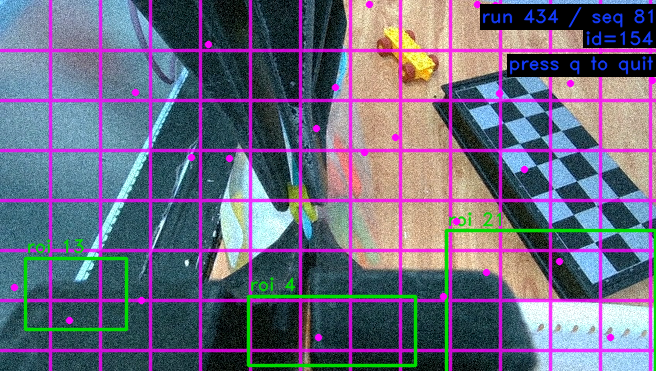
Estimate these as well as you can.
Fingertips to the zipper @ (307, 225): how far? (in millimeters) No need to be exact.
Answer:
24 mm
